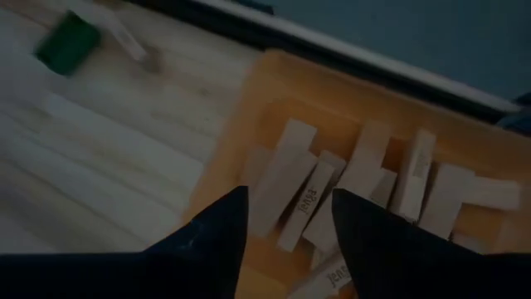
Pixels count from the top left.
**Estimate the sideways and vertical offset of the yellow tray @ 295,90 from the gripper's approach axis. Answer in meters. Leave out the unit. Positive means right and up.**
[0.015, 0.020]

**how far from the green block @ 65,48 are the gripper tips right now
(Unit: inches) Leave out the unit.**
12.4

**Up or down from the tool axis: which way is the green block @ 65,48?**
up

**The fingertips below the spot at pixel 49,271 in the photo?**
no

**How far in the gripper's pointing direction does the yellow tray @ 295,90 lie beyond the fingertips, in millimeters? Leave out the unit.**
161

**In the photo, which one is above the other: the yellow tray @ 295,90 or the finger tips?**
the yellow tray @ 295,90

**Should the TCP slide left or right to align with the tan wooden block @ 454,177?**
right

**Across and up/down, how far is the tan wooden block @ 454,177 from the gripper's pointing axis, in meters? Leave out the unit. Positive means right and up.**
[0.137, -0.038]

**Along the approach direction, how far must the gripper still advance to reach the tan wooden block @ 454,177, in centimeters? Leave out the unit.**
9.6

